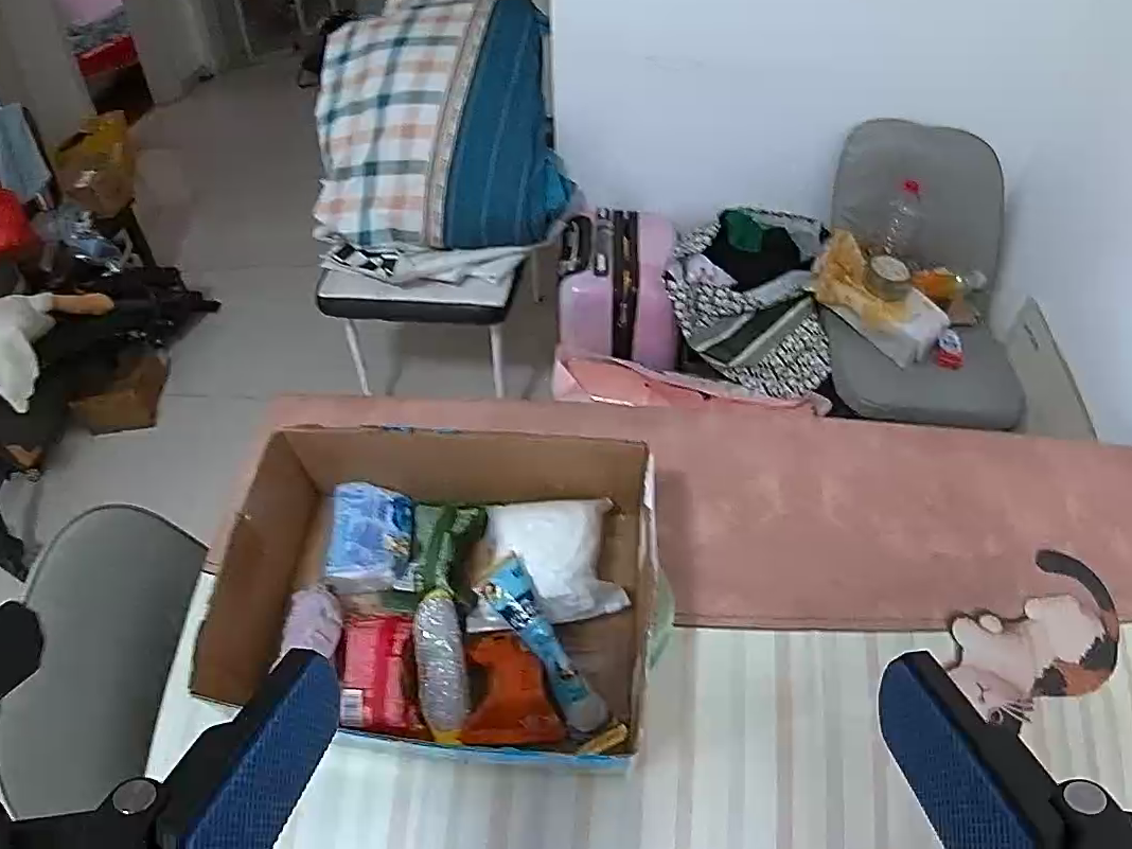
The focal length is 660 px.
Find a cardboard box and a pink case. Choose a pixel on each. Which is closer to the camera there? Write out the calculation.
Cardboard box: at (125, 406), depth: about 155.6 cm
Pink case: at (614, 305), depth: about 119.6 cm
Compare the depths: 119.6 < 155.6
Answer: pink case
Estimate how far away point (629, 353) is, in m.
1.27
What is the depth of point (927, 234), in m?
1.18
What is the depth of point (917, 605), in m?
0.57
